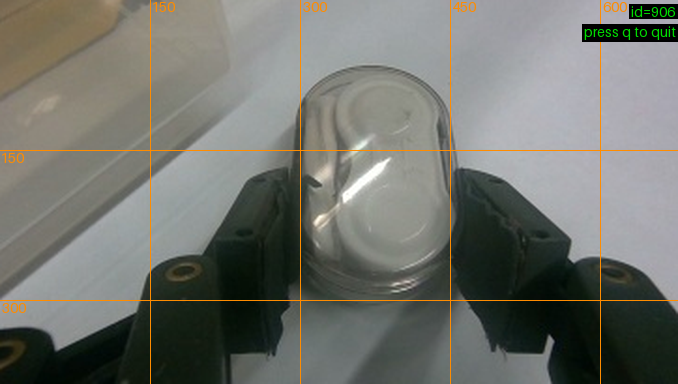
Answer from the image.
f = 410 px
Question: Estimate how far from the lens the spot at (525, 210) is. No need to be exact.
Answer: 77 millimetres

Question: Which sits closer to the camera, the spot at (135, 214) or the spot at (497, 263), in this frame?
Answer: the spot at (497, 263)

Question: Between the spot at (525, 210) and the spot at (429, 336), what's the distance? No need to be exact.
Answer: 43 millimetres

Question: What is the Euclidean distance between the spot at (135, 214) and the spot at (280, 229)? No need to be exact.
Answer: 59 millimetres

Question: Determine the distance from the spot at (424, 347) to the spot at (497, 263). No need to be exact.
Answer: 37 millimetres

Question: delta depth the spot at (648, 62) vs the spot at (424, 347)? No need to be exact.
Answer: 43 millimetres

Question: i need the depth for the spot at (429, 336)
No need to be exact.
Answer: 102 millimetres

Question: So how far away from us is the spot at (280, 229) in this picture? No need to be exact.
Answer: 82 millimetres

